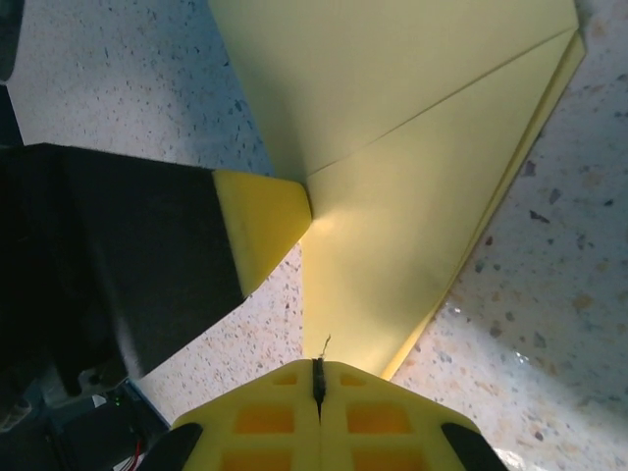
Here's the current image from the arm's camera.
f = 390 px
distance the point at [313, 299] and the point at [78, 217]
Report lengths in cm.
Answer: 8.4
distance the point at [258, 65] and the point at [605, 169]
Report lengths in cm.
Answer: 10.6
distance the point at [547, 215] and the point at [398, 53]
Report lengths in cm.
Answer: 5.1
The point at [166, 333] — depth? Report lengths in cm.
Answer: 9.4
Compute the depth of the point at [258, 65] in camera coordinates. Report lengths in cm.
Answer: 13.1
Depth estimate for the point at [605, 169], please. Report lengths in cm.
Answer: 6.9
